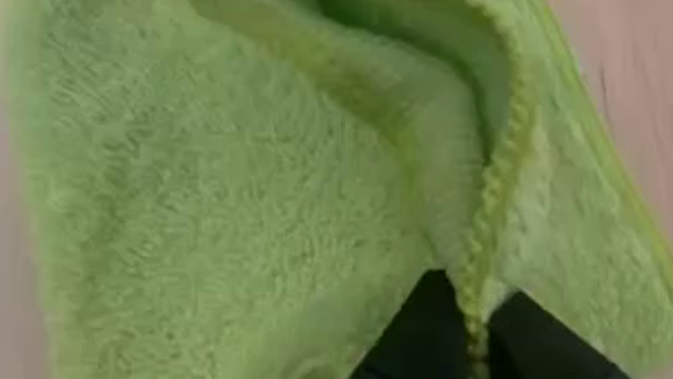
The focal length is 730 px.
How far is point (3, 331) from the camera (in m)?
0.186
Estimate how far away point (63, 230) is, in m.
0.188
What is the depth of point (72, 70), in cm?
20.2
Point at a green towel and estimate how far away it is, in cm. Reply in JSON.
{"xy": [308, 130], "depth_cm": 18.8}
